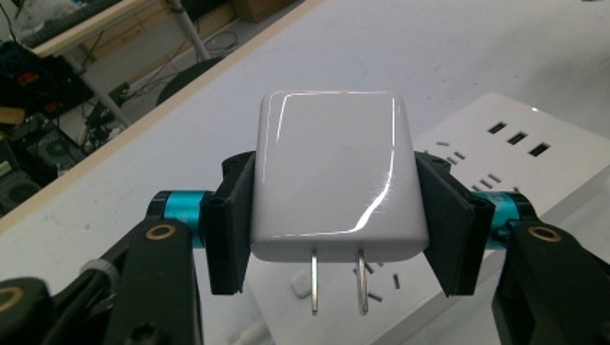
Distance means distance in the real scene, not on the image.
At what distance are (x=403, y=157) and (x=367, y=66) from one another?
283 millimetres

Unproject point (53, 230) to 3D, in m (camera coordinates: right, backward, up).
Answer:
(-0.252, -0.311, -0.058)

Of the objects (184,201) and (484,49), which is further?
(484,49)

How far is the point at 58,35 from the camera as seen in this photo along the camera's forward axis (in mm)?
1124

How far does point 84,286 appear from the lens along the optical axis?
2.48 inches

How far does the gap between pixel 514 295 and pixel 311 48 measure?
40.1 centimetres

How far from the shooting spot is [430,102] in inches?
11.10

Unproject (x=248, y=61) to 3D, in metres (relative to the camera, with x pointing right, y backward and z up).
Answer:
(-0.082, -0.444, 0.159)

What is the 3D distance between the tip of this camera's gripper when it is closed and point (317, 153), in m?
0.02

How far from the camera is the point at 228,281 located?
0.252 feet

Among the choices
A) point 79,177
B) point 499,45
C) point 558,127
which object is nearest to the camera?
point 558,127

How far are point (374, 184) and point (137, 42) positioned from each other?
1933 mm

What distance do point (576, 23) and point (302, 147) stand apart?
1.173ft

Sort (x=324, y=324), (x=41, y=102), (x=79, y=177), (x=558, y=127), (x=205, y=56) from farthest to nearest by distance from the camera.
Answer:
(x=41, y=102) → (x=205, y=56) → (x=79, y=177) → (x=558, y=127) → (x=324, y=324)

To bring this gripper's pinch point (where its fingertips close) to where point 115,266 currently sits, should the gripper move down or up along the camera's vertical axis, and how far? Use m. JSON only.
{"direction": "down", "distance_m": 0.019}

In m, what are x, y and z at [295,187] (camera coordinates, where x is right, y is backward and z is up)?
(-0.003, -0.088, -0.004)

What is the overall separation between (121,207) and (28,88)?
2520mm

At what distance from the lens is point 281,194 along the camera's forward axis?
8.7 cm

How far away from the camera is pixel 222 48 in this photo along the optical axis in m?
2.31

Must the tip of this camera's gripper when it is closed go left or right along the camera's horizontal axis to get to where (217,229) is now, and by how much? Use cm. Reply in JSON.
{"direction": "left", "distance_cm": 3.0}

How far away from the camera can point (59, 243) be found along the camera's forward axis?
0.29m

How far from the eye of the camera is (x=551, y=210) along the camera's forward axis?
6.37 inches

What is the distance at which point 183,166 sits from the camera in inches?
12.63

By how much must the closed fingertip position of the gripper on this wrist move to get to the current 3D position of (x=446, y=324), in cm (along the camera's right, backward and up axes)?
(6.5, -5.3, -7.8)

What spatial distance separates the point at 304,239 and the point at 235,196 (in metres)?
0.02

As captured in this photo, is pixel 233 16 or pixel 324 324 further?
pixel 233 16

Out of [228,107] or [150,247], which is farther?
[228,107]
